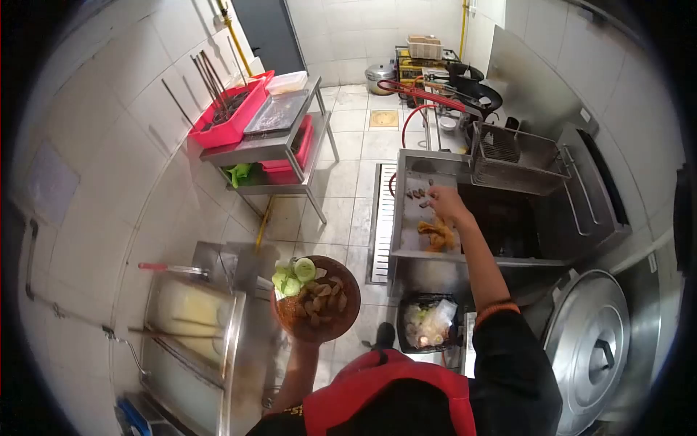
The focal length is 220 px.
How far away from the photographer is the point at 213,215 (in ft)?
4.024

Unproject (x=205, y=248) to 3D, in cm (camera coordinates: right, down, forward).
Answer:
(-61.9, 12.0, 80.7)

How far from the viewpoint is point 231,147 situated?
105.1cm

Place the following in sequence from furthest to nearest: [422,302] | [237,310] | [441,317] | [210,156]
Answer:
[210,156]
[422,302]
[441,317]
[237,310]

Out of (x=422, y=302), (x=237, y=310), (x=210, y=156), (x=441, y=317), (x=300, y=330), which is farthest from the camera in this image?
(x=210, y=156)

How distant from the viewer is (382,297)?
1.364 m

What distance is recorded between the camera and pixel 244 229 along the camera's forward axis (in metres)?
1.544

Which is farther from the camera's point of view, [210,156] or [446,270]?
[210,156]

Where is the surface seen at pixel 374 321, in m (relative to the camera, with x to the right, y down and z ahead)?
(0.149, 0.633, 1.290)

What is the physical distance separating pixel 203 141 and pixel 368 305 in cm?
137.9

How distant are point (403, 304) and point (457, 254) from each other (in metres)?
0.527

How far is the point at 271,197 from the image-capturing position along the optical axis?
179.0 cm

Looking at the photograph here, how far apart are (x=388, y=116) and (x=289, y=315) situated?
2352mm

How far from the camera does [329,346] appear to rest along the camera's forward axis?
1.239 meters

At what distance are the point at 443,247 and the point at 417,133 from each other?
5.492 feet

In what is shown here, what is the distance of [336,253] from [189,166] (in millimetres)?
1107

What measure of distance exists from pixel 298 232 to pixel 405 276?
3.135 ft

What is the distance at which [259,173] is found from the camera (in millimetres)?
1376

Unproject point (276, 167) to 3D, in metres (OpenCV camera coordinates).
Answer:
(-0.469, -0.331, 1.332)

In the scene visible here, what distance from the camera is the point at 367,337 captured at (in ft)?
4.083

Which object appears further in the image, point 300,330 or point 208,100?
point 208,100

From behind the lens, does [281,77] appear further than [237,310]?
Yes

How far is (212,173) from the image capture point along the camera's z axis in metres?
1.175
